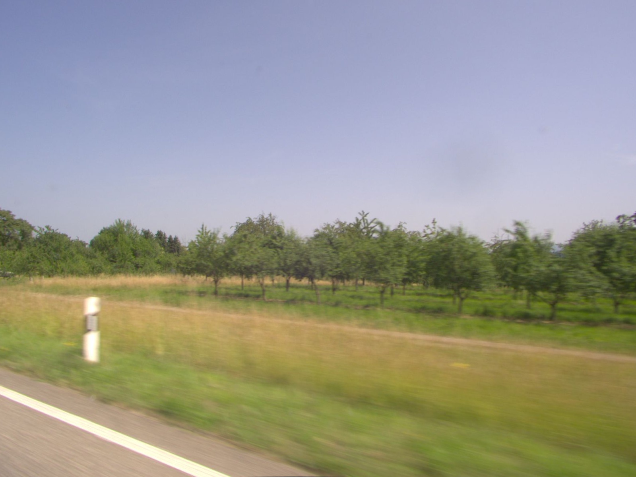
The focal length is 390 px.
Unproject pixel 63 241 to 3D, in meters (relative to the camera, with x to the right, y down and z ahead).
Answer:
(-45.96, 0.54, 67.54)

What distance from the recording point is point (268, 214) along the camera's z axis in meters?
62.2

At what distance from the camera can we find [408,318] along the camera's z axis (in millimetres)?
19347

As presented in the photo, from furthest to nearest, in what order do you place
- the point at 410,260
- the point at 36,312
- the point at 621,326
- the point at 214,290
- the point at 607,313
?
the point at 410,260 > the point at 214,290 > the point at 607,313 > the point at 621,326 > the point at 36,312

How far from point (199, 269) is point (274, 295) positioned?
565 cm

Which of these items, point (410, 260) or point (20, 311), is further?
point (410, 260)

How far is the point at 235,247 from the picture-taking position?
2635 centimetres

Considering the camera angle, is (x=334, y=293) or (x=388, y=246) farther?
(x=334, y=293)

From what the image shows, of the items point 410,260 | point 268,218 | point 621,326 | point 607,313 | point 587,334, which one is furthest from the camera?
point 268,218

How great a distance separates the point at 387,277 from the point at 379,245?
2.47 metres

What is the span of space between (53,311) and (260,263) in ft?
51.2

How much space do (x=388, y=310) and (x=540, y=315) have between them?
8.13 metres

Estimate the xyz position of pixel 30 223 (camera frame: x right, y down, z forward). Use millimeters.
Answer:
(-19210, -958, 24978)

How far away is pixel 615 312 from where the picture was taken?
2367 cm

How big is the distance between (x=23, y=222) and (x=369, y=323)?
23.4m

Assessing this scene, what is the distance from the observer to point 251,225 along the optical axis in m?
63.1

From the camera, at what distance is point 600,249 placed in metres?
22.5

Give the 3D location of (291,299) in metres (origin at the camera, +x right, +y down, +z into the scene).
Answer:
(-1.83, 3.94, 26.30)

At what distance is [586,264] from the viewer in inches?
767

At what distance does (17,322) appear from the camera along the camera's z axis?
852 centimetres

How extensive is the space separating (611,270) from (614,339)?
716 centimetres

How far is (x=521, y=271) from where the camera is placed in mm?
21292

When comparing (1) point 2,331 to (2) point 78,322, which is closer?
(1) point 2,331
